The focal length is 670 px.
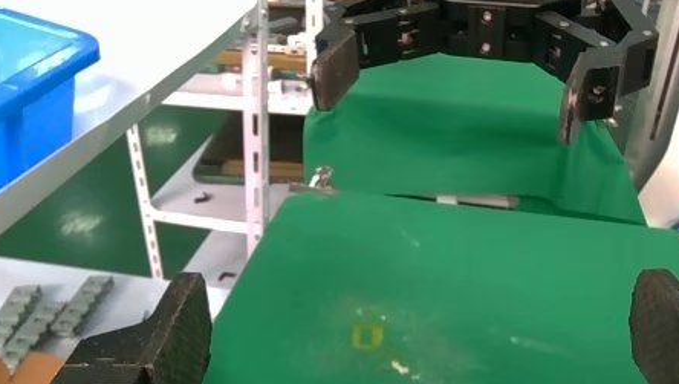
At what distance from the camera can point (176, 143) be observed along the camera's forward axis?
2.737 meters

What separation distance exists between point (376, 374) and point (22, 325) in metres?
0.462

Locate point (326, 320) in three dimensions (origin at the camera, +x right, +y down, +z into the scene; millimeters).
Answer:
(-13, 135, 690)

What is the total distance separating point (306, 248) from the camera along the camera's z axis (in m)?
0.802

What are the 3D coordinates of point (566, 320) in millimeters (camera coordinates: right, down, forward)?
(245, 138, 696)

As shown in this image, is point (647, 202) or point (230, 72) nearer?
point (230, 72)

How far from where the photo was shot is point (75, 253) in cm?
207.1

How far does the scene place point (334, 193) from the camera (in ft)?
3.008

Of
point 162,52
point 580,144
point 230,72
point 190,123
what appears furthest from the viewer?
point 190,123

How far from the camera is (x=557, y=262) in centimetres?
78.8

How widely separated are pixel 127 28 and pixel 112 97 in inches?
6.38

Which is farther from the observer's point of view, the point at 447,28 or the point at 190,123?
the point at 190,123

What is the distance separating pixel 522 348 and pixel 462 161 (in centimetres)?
70.5

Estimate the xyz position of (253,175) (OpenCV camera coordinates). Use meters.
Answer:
(-0.105, -0.019, 0.829)

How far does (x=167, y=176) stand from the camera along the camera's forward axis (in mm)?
2507

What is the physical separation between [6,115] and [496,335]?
49.8cm

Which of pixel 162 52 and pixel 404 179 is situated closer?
pixel 162 52

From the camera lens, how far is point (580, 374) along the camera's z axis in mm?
627

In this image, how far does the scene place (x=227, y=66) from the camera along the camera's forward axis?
161.0cm

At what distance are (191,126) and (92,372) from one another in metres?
2.832

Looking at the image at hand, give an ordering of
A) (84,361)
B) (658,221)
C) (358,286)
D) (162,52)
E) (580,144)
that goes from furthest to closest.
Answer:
(658,221)
(580,144)
(358,286)
(162,52)
(84,361)

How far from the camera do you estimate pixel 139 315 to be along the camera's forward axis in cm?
85.0

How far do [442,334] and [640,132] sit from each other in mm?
1431
